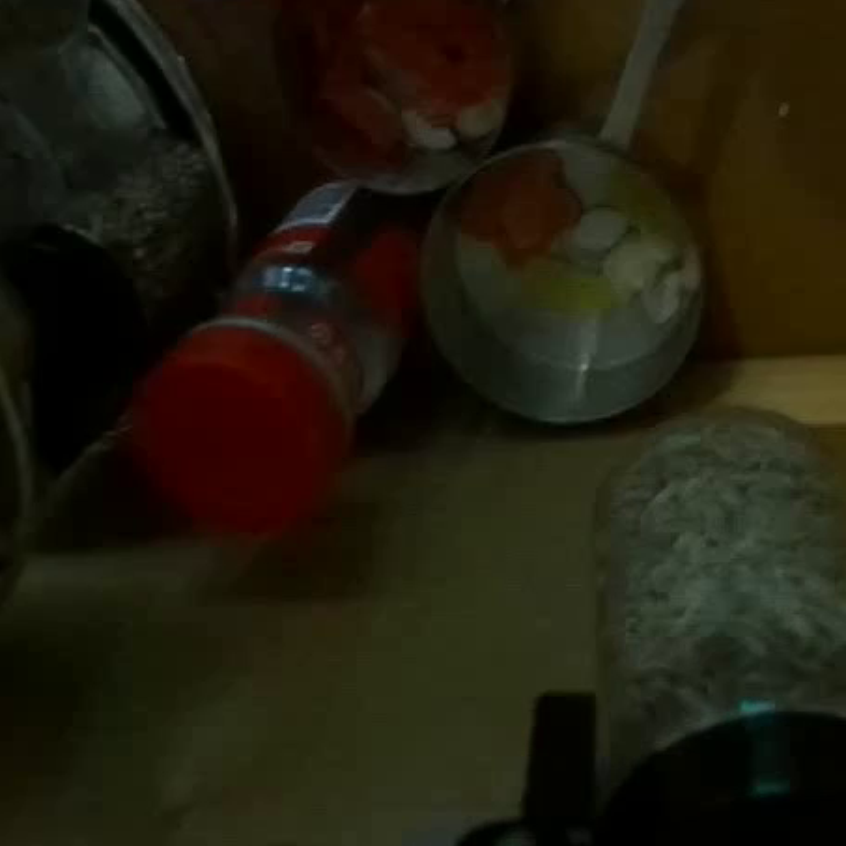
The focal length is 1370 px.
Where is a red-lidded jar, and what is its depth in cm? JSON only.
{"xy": [251, 402], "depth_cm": 35.6}
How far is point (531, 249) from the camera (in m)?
0.44
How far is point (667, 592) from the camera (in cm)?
16.7
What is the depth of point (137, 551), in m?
0.43
